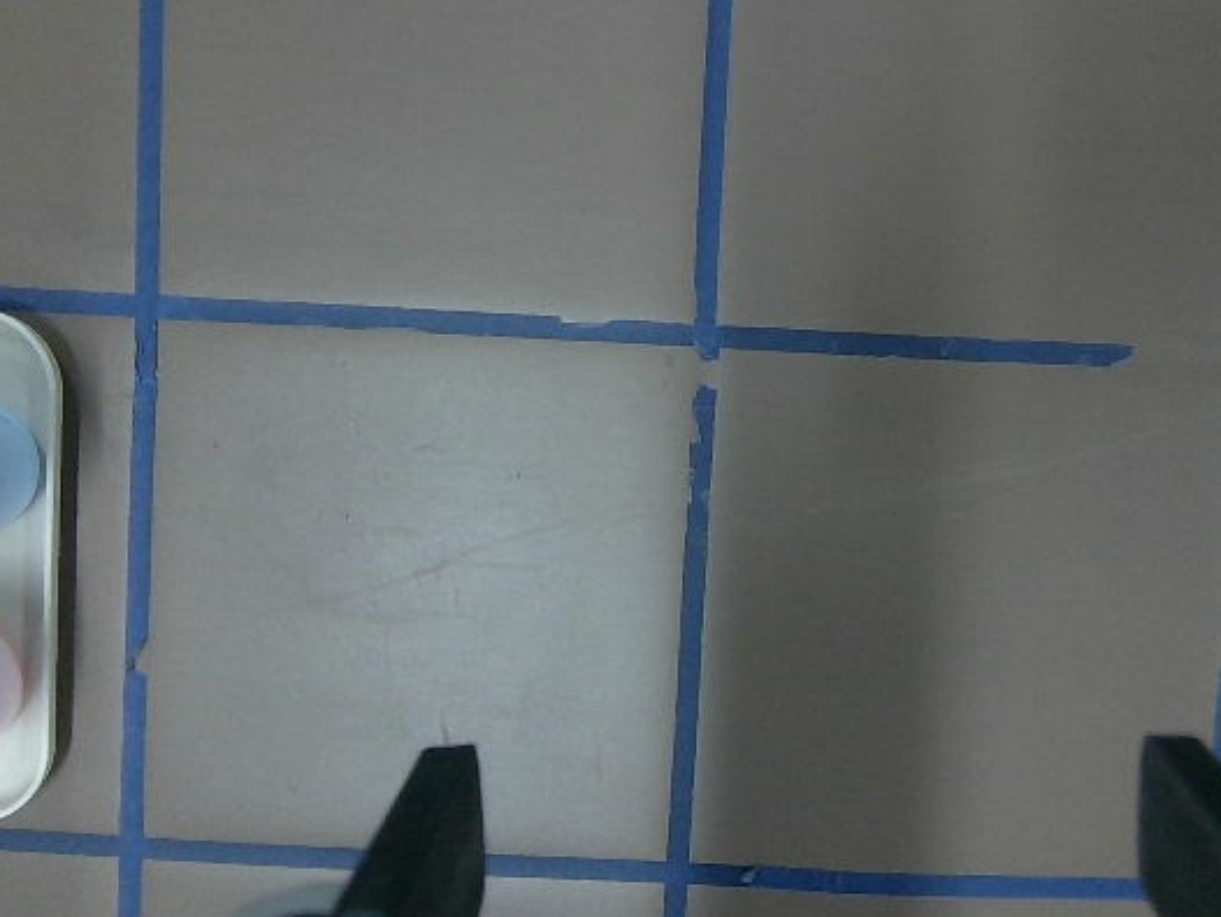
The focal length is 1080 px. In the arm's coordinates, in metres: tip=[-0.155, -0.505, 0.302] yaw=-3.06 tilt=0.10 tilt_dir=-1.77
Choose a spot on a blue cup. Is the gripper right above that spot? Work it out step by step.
Blue cup: pixel (5, 453)
Going straight down, the gripper lands at: (735, 500)
Offset right in the picture ≈ -0.301 m
Offset up in the picture ≈ 0.028 m
Picture right, in the arm's axes = (cos(yaw), sin(yaw)) = (cos(-3.06), sin(-3.06)) = (-0.997, -0.082)
Picture up, in the arm's axes = (-sin(yaw), cos(yaw)) = (0.082, -0.997)
Move = offset right × picture right + offset up × picture up = -0.301 × (-0.997, -0.082) + 0.028 × (0.082, -0.997) = (0.302, -0.003) m
New position = tip + move = (-0.155, -0.505) + (0.302, -0.003) = (0.147, -0.508) m
Distance to move = √(0.302² + (-0.003)²) = 0.302 m
Lined up (within 0.02 m)? 0.302 ≥ 0.02, so no
